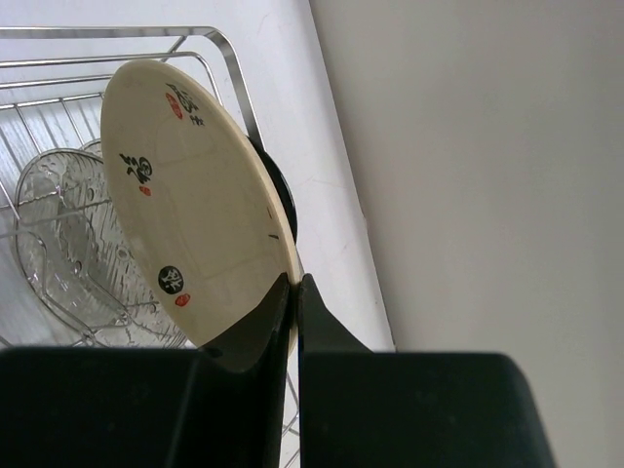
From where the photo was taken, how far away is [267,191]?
0.138 m

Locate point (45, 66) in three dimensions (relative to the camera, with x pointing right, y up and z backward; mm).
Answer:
(-209, 136, -296)

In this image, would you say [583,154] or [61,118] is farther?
[583,154]

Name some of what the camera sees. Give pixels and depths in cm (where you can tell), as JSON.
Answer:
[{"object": "cream-tan plate", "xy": [185, 205], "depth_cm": 18.9}, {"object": "black plate", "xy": [285, 200]}]

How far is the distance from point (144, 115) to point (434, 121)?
0.434 m

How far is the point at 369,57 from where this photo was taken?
534 millimetres

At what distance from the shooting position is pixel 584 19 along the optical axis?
0.385 meters

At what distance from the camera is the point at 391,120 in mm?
553

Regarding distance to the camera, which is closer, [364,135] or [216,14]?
[216,14]

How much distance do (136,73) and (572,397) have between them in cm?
68.2

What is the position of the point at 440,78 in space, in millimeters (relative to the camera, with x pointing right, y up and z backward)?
(165, 208, -490)

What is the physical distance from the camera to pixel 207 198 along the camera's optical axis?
0.576ft

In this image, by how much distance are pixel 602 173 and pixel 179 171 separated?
46.4 centimetres

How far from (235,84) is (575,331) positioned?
536 millimetres

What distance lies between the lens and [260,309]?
0.104m

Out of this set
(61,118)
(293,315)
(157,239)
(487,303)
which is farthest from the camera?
(487,303)

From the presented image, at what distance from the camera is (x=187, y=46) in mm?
392

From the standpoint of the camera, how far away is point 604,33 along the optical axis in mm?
380
